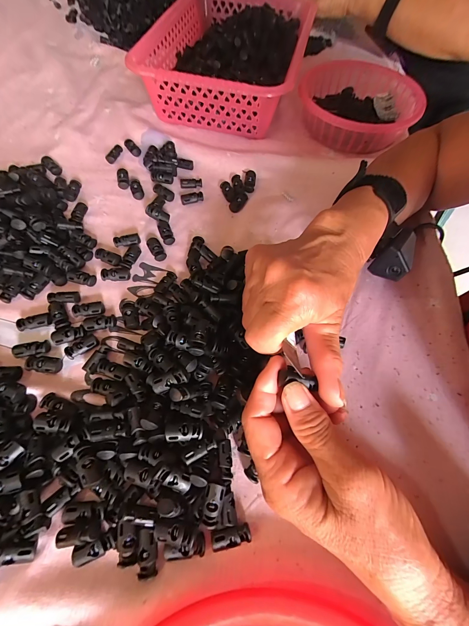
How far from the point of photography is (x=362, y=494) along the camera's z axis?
0.139 metres

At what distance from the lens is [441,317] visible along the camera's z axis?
0.918 feet

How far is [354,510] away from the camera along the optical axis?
0.139m

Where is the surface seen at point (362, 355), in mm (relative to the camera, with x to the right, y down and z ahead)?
(123, 40, 262)

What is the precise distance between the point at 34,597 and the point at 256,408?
0.185 metres

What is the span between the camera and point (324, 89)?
424 millimetres

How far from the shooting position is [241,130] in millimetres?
386

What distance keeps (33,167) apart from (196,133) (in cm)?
22.0

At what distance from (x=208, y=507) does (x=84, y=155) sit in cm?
43.2

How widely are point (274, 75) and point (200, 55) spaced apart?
0.392 ft

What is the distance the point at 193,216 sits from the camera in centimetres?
33.1

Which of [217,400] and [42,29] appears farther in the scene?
[42,29]

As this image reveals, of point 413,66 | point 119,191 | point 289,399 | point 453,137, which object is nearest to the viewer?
point 289,399

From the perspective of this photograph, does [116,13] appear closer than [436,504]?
No

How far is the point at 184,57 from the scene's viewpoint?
1.400 feet

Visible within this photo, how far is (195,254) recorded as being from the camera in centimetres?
29.5

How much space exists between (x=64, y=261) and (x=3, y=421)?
0.152 meters

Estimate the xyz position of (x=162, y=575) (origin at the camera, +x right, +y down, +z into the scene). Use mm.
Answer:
(-48, 174, 182)

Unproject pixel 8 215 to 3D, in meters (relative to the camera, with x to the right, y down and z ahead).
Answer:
(-0.239, -0.103, 0.290)

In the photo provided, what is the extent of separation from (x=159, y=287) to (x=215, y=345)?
0.302 feet

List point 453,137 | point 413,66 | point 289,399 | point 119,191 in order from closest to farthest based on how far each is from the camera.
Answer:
point 289,399 < point 453,137 < point 119,191 < point 413,66

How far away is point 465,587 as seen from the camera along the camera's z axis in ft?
0.549

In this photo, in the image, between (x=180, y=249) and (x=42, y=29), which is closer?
(x=180, y=249)
